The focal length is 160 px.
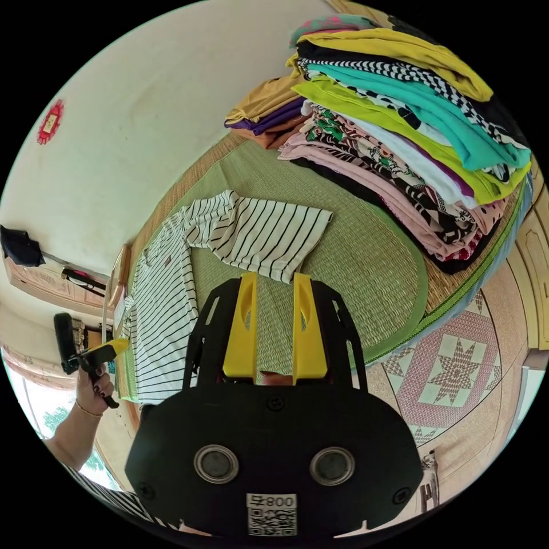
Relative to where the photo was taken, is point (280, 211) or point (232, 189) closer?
point (280, 211)

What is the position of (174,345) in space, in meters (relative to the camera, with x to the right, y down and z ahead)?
(-0.240, 0.158, 0.310)

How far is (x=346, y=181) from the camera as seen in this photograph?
21.3 cm

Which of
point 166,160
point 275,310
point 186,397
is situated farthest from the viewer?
point 166,160

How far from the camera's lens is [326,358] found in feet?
0.209

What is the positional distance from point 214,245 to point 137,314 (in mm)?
508

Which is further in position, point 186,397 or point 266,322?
point 266,322

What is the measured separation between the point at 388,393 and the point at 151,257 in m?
1.107

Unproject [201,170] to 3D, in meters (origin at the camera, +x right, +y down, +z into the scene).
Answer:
(-0.303, -0.426, 0.510)

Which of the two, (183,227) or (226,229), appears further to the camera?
(183,227)

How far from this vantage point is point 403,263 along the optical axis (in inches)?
6.26

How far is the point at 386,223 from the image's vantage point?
182mm

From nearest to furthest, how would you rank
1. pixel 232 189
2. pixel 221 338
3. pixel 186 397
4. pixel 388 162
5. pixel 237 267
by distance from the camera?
pixel 186 397, pixel 221 338, pixel 388 162, pixel 237 267, pixel 232 189

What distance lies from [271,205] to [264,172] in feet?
0.364

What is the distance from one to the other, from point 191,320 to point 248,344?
0.285m

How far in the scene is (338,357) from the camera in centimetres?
6.3

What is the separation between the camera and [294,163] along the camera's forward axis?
286 mm

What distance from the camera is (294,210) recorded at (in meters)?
0.251

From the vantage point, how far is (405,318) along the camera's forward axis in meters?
0.142

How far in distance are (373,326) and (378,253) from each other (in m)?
0.090

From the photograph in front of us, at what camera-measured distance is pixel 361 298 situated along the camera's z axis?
0.175 meters

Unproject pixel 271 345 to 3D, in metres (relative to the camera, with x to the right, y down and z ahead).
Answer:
(-0.007, 0.092, 0.209)

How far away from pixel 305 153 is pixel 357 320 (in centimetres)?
29.8
